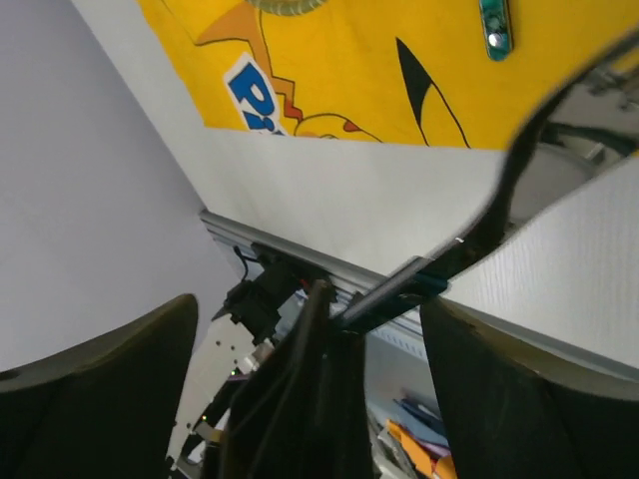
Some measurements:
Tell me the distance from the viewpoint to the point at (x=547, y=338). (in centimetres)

34.5 centimetres

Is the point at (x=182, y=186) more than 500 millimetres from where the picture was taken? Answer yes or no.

yes

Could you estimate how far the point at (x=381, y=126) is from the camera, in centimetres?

30.6 centimetres

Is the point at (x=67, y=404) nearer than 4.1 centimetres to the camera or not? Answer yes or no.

no

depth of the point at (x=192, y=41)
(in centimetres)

40.9 centimetres

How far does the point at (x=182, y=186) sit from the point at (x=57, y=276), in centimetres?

28.5 centimetres

